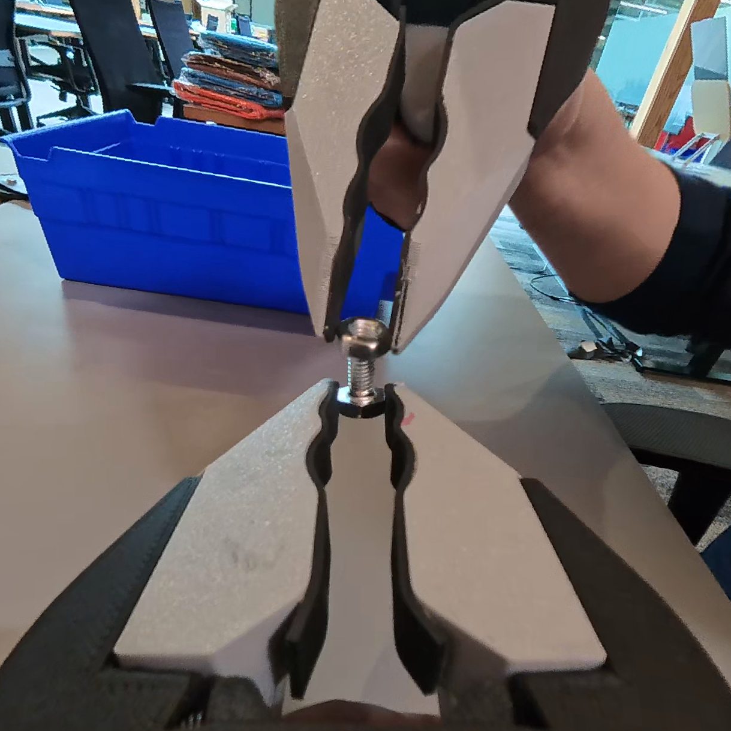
Q1. How far from the camera would you say the surface at (373, 291) is?
A. 91 mm B. 410 mm C. 193 mm
A1. B. 410 mm

Q2. closer one? the surface at (277, 424) / the surface at (548, 692)
A. the surface at (277, 424) B. the surface at (548, 692)
A2. B. the surface at (548, 692)

Q3. How far is it from the surface at (353, 205) over to the surface at (373, 291)?
A. 942 mm B. 509 mm C. 275 mm
A3. C. 275 mm

Q4. What is the depth separation between the surface at (622, 257) and the surface at (523, 298), the farther of the two?
A. 457 mm B. 263 mm C. 792 mm D. 152 mm
A4. B. 263 mm

Q5. Quick one: how much further out is the surface at (353, 205) than the surface at (176, 684)?
A. 40 mm B. 162 mm C. 325 mm D. 81 mm
A5. D. 81 mm

Q6. how far the surface at (277, 424) from the surface at (176, 684)
A. 127 mm B. 60 mm
A6. B. 60 mm

